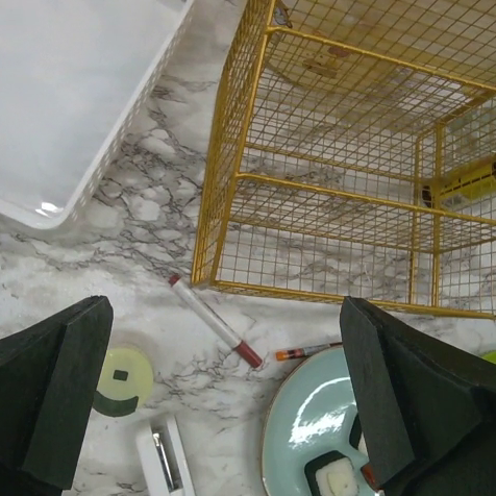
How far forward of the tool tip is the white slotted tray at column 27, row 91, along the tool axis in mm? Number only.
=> 291
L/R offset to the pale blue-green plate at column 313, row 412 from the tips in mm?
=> 79 to the right
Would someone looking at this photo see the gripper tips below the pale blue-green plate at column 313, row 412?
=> no
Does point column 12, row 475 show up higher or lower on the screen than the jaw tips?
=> lower
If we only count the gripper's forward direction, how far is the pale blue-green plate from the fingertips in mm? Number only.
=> 65
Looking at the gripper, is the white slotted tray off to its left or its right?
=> left
